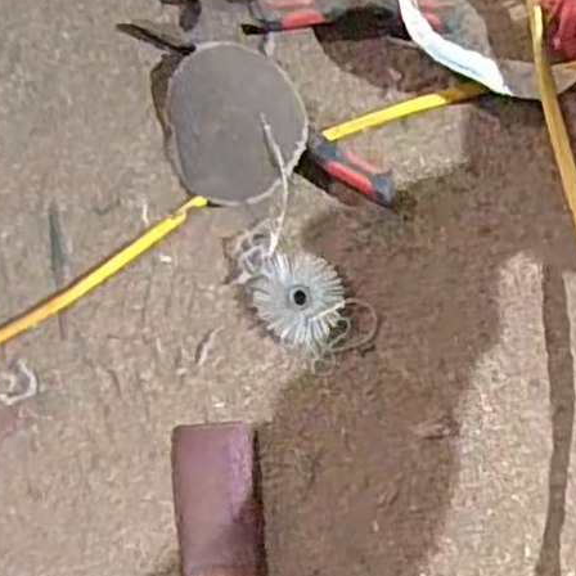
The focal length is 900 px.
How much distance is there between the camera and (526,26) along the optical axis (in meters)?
0.507

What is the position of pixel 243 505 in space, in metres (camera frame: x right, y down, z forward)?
(-0.025, 0.123, 0.506)

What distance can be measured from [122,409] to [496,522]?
223 mm

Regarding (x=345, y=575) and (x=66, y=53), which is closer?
(x=345, y=575)

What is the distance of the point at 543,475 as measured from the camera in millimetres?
489

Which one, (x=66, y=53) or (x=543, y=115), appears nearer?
(x=543, y=115)

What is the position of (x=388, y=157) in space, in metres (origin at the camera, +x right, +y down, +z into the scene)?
(0.057, -0.073, 0.515)

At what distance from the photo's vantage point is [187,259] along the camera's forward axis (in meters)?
0.527

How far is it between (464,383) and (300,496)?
0.372ft

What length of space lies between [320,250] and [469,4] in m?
0.161

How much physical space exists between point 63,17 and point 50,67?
0.030 metres

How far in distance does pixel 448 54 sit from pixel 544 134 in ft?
0.228

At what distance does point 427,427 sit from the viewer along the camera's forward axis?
501 millimetres

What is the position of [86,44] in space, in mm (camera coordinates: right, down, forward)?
(-116, -140, 548)

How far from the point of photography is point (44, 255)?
1.777ft

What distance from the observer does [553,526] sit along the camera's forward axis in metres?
0.485

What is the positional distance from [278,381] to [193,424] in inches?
2.17

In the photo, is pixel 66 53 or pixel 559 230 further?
pixel 66 53

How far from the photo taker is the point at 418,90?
51.4cm

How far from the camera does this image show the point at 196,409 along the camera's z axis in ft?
1.704

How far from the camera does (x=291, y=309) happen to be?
506 millimetres
